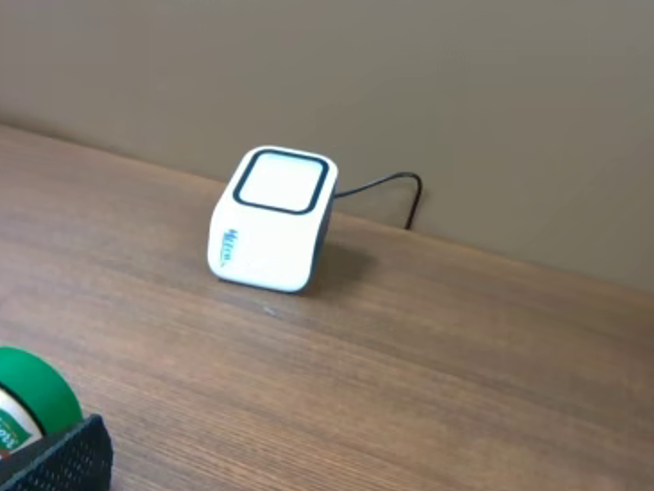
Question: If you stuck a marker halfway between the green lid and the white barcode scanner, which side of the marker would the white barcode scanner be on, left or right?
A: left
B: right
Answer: B: right

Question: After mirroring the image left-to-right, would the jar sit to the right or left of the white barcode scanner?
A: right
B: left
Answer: A: right

